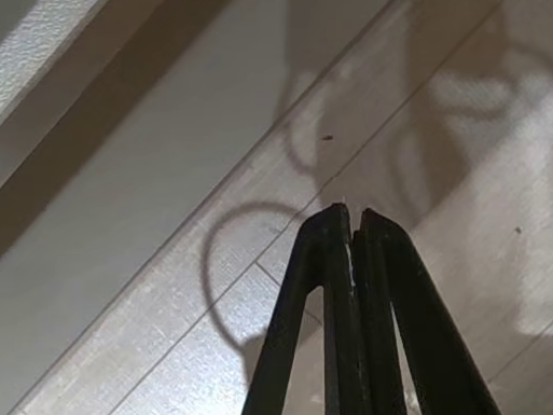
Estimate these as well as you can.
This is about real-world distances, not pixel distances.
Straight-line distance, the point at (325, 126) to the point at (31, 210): 8.5 inches.
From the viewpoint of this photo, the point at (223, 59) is 17.7 inches away.
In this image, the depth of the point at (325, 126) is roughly 20.8 inches.
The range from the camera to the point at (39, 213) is 18.2 inches.
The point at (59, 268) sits 18.3 inches from the camera.
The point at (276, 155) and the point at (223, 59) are 4.0 inches apart.
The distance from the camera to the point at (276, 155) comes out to 20.9 inches.
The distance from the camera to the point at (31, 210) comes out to 18.2 inches.
